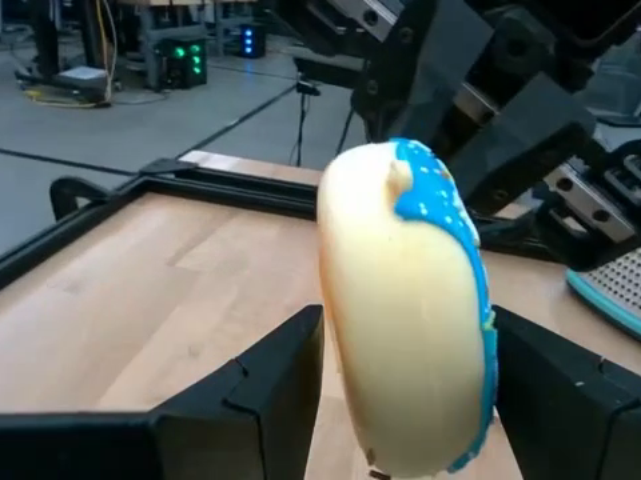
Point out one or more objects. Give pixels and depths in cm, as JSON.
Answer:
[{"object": "doughnut", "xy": [407, 314], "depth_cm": 7.9}]

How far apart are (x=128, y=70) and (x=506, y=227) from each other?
15.212ft

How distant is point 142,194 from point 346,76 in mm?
547

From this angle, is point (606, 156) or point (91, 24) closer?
point (606, 156)

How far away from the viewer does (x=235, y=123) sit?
3701 mm

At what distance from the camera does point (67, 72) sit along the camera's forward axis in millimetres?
3924

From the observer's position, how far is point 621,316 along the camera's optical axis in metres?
0.414

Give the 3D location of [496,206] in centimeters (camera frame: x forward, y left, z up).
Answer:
(17.1, -7.2, 1.4)

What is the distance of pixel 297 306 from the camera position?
0.430m

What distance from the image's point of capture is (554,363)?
0.230 ft

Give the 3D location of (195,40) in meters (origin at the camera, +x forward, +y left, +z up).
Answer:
(4.566, 1.266, 2.045)

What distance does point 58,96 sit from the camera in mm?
3893

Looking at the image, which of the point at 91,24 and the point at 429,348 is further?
the point at 91,24

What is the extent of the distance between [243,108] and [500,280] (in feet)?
12.907

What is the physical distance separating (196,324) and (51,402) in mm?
118

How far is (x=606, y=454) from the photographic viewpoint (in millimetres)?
56

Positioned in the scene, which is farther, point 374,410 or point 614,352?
point 614,352

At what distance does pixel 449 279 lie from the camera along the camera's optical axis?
3.12 inches
